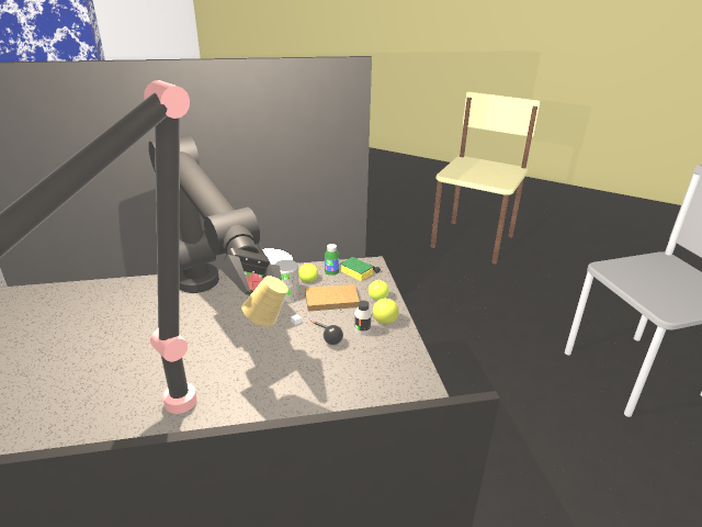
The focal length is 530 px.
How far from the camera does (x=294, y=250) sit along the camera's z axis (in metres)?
2.09

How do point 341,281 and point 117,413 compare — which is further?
point 341,281

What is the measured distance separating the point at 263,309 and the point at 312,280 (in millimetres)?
522

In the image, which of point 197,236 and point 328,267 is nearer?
point 197,236

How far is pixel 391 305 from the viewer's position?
1.44 meters

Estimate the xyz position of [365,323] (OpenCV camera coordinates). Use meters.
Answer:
(0.040, 0.160, 1.413)

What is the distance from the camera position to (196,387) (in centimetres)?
125.4

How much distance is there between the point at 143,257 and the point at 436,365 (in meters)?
1.28

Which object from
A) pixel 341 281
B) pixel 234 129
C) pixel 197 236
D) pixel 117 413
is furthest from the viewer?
pixel 234 129

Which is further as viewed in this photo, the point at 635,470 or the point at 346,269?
the point at 635,470

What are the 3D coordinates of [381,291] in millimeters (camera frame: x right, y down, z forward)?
(88, 82, 1542)

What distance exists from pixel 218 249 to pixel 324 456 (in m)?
0.57

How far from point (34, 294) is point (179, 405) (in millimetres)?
734

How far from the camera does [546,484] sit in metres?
1.79

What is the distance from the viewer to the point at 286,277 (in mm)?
1509

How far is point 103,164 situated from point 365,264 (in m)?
1.01

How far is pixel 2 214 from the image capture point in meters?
0.69

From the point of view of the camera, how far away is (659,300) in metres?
1.94

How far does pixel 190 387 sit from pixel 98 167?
597 millimetres

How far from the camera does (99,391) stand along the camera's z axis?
1.24 meters

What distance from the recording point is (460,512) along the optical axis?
1153 mm

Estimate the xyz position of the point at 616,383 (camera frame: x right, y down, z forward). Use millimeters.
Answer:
(1120, 506, 2217)

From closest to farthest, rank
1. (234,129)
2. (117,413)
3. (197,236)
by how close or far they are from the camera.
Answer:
(117,413), (197,236), (234,129)
